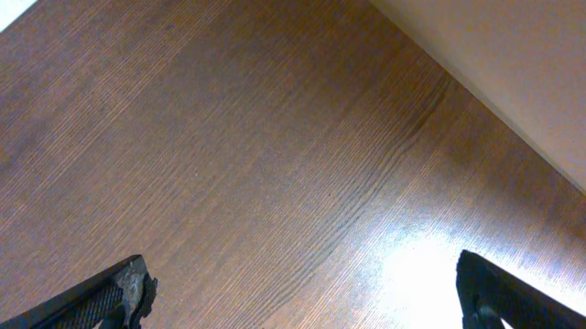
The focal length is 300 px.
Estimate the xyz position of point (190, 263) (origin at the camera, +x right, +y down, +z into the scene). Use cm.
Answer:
(-10.5, 10.6, 31.1)

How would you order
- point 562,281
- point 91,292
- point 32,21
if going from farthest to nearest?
point 562,281, point 32,21, point 91,292

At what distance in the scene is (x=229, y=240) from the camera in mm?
319

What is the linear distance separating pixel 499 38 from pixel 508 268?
0.266 meters

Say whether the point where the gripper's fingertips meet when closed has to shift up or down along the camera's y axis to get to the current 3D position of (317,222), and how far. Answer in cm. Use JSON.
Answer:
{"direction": "down", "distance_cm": 3.1}

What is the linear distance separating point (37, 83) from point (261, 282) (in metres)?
0.318

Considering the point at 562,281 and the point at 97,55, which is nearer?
the point at 97,55

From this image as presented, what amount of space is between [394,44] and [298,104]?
0.147 meters

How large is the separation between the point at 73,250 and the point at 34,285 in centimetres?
4.7

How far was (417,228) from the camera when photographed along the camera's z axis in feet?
1.139

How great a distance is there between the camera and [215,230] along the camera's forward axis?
0.318 metres

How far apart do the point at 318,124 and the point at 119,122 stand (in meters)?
0.218

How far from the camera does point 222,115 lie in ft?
1.090

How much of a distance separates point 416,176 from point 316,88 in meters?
0.159

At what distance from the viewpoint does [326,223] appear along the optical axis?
0.334 metres

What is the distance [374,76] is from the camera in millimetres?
361

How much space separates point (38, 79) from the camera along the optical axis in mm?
312

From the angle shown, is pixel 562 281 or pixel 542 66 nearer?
pixel 542 66

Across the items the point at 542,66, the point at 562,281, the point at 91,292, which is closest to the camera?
the point at 91,292

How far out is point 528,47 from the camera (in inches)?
11.51

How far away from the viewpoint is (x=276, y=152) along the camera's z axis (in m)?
0.336

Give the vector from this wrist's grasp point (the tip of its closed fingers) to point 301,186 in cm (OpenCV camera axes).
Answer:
(1.3, -0.8, 24.0)

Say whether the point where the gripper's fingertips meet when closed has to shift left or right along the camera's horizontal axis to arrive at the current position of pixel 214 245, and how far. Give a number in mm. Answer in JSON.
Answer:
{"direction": "left", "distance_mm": 80}

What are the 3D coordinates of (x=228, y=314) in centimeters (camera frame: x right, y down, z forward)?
(-6.5, 15.9, 31.0)

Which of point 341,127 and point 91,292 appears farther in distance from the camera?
point 341,127

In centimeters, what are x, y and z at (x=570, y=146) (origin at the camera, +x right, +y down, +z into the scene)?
(32.5, -1.9, 34.1)

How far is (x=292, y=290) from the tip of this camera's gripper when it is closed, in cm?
24.9
